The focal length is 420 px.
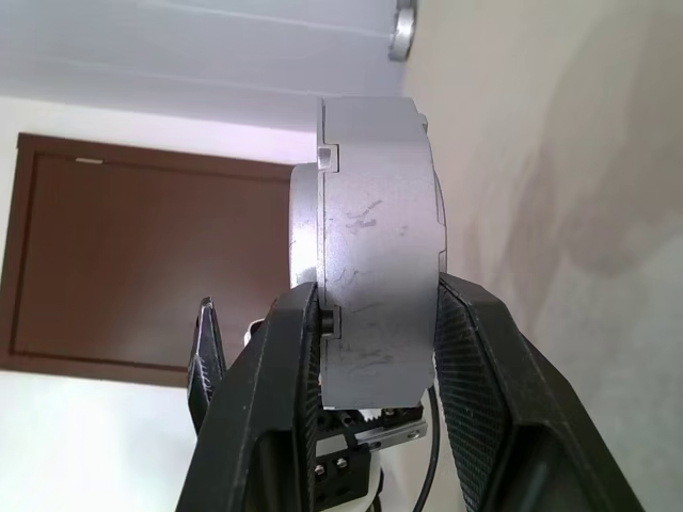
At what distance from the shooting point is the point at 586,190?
16.4cm

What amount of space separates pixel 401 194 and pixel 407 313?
0.085 ft

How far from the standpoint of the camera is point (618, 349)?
13.8 cm

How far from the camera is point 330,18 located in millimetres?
863

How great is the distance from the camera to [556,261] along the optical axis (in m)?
0.181

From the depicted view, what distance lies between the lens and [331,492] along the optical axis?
0.187 metres

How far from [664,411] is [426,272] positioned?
0.292ft

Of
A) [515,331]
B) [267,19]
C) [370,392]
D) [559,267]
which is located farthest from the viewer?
[267,19]

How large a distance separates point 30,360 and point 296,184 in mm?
1105

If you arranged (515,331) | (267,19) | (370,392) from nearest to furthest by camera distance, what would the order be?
(515,331) < (370,392) < (267,19)

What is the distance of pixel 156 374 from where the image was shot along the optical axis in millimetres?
950

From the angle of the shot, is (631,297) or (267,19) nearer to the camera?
(631,297)

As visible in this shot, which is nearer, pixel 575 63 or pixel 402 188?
pixel 402 188

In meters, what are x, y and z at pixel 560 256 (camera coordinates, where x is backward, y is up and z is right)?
(-0.177, 0.000, 0.096)

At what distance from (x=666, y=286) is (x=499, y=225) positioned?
12.4 centimetres

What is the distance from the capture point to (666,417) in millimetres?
117

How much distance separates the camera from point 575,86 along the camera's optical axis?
6.97 inches

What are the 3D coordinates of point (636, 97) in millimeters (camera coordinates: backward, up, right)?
(-141, 54, 103)

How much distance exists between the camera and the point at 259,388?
0.209ft

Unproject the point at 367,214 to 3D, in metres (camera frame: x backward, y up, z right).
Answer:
(-0.091, 0.009, 0.007)

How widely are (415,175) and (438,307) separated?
0.098 feet

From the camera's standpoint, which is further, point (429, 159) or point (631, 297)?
point (631, 297)

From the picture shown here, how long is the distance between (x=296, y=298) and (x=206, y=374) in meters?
0.072
